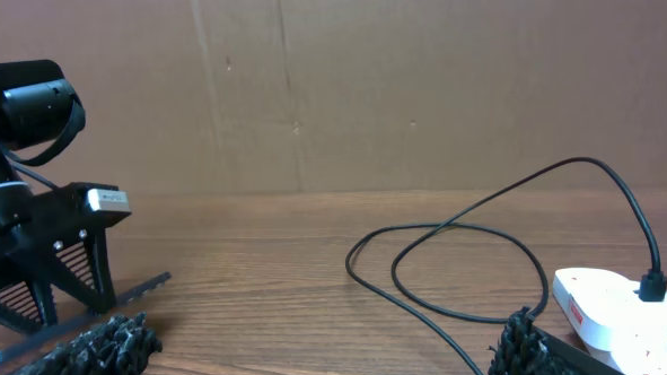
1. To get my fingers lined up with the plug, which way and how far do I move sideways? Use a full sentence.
The arm's lateral step to align the jaws with the plug is 0.232 m to the right.
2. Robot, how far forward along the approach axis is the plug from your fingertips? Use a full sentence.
The axial distance from the jaws to the plug is 0.139 m.
